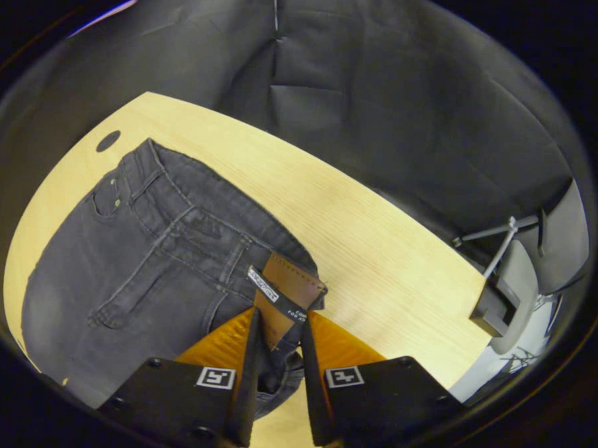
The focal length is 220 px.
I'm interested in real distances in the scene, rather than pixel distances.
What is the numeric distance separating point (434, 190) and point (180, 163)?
0.891 meters

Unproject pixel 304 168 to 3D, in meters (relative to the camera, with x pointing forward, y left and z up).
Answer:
(0.184, -0.006, 0.056)

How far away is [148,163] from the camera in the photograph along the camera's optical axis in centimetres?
18.5

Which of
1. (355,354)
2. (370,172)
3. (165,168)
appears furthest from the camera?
(370,172)

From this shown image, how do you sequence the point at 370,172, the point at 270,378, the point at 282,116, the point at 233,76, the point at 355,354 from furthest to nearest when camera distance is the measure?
the point at 370,172 → the point at 282,116 → the point at 233,76 → the point at 270,378 → the point at 355,354

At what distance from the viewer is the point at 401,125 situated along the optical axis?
55.1cm

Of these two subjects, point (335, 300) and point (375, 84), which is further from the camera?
point (375, 84)

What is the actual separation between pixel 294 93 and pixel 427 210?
2.607 feet

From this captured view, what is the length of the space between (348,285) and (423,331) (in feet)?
0.270

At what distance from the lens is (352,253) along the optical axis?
154 millimetres

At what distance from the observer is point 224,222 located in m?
0.160

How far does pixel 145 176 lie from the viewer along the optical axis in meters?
0.178

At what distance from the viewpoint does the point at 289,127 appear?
67.5cm

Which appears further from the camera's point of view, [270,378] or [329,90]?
[329,90]

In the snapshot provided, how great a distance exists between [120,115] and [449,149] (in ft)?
2.943

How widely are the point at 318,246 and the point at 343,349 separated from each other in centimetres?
8.7

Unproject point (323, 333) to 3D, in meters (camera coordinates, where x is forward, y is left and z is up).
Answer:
(0.098, -0.014, -0.064)

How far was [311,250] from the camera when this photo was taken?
0.153m

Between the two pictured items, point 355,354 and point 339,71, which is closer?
point 355,354

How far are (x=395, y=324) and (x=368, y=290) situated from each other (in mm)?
39

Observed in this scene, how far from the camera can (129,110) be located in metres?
0.260

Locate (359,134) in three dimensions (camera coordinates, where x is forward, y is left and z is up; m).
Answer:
(0.644, -0.209, 0.339)

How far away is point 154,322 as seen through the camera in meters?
0.120
